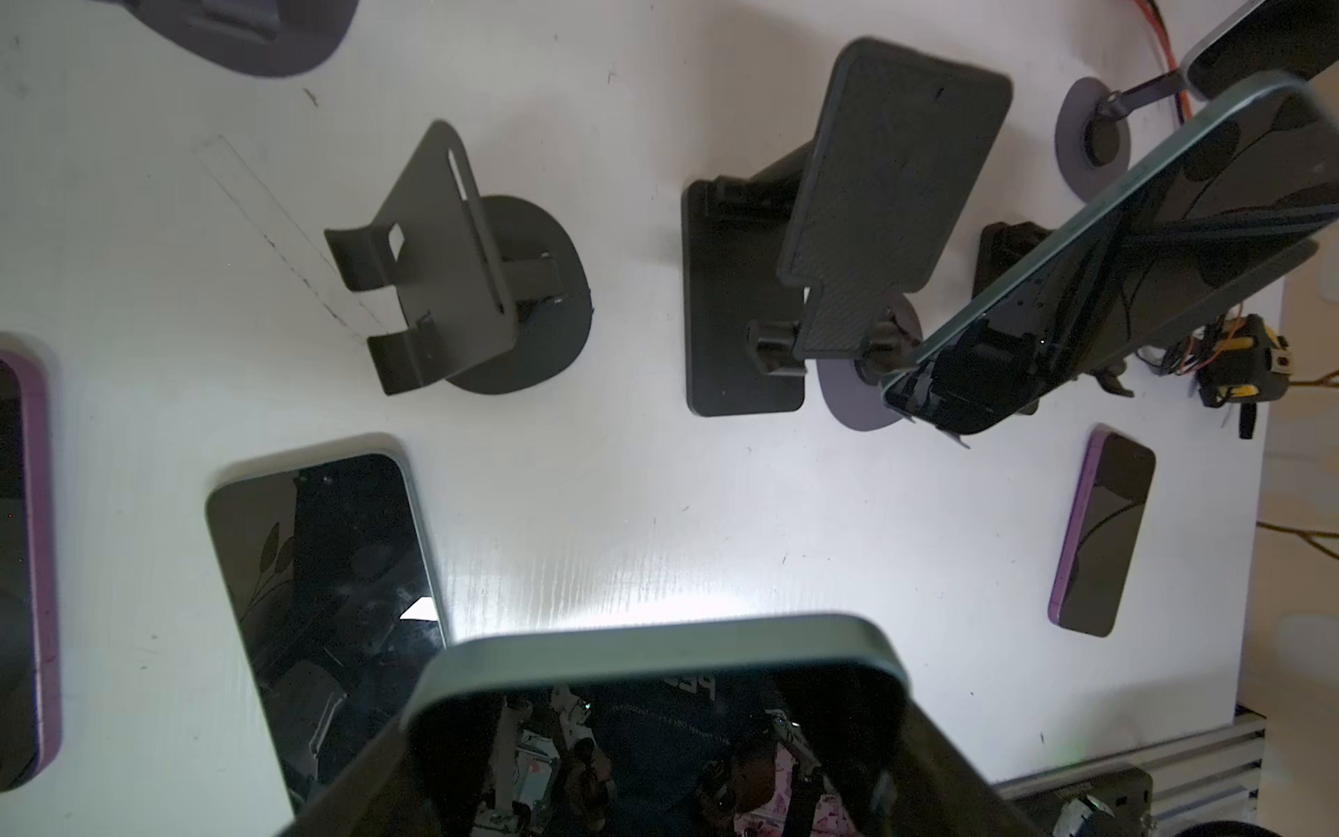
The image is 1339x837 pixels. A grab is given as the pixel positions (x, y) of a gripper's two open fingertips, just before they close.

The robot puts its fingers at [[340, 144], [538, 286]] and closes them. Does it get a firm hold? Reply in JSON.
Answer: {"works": false, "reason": "slips"}

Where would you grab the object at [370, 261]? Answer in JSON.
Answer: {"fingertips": [[379, 297], [546, 225]]}

